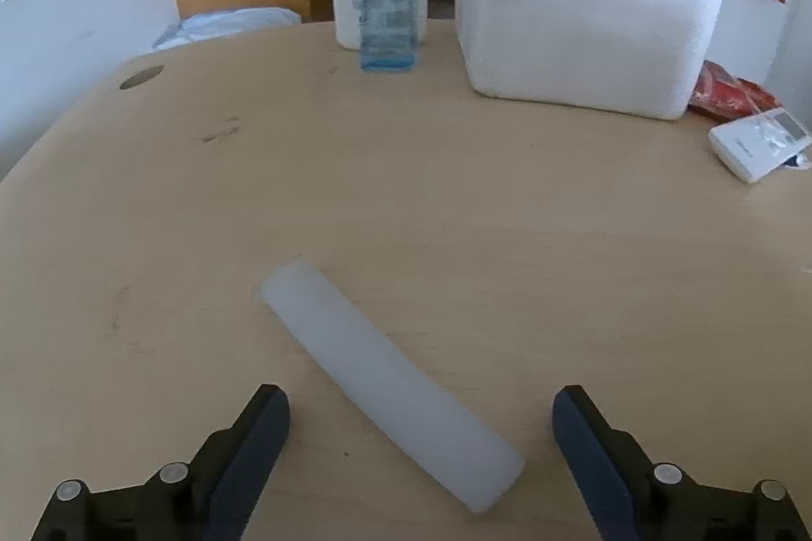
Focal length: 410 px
With respect to the picture, does the long white foam bar head down or up to reach the small blue bottle? -> up
Which way, closer to the camera or farther from it, must the small blue bottle be carried to arrive at the long white foam bar? -> closer
Would a finger opening of 34 millimeters be wide enough for the long white foam bar? Return a boolean. -> true
